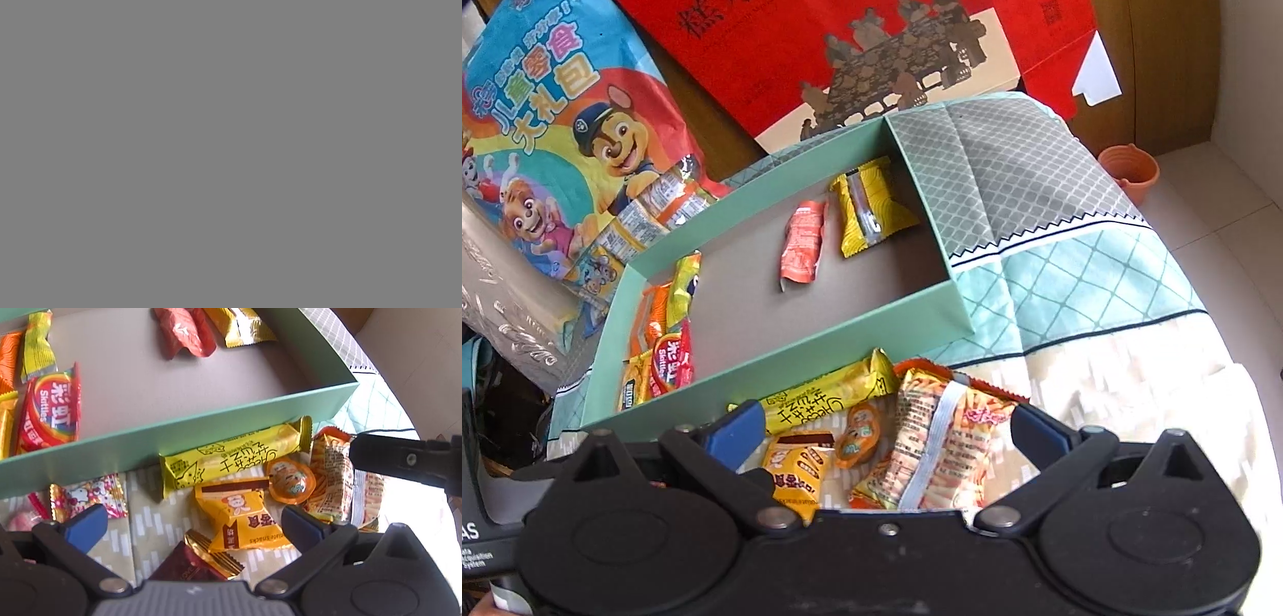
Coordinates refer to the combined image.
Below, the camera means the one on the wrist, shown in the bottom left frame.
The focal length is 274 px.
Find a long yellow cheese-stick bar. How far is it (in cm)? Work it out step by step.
Pixel: (234, 458)
Endpoints: (230, 438), (241, 470)
Apparent span = √((241 - 230)² + (470 - 438)²) = 34 px
Real span ≈ 2.6 cm
Distance from the camera = focal length × real span / apparent span = 274 × 2.6 / 34 = 21.0 cm
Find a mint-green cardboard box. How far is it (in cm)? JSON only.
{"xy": [131, 454], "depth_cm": 18.9}
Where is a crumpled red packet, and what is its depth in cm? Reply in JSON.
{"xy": [183, 327], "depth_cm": 27.7}
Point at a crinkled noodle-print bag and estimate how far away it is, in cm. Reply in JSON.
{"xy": [334, 477], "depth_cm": 19.6}
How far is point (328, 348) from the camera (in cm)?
23.8
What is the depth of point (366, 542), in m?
0.078
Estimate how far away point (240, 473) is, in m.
0.225
